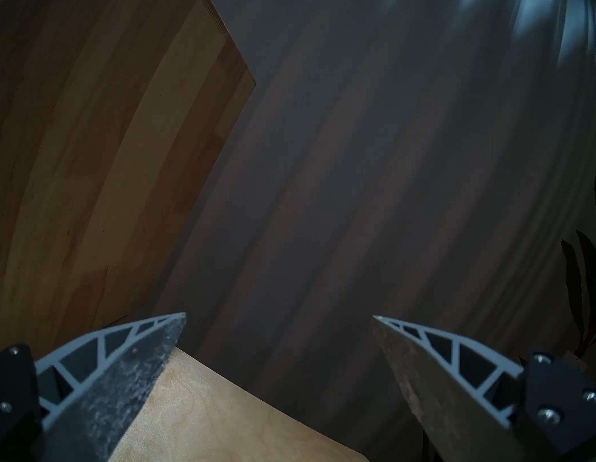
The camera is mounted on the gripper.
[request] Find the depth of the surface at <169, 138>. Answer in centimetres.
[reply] That's 27.0 centimetres.
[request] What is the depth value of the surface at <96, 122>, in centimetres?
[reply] Around 17.5 centimetres.
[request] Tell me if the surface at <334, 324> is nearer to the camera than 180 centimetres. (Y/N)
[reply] Y
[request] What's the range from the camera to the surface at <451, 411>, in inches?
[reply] Somewhere near 2.5 inches.
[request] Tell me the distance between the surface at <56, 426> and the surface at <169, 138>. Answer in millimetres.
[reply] I'd say 277 millimetres.
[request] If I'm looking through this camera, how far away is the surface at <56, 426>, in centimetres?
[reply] Estimated at 4.2 centimetres.
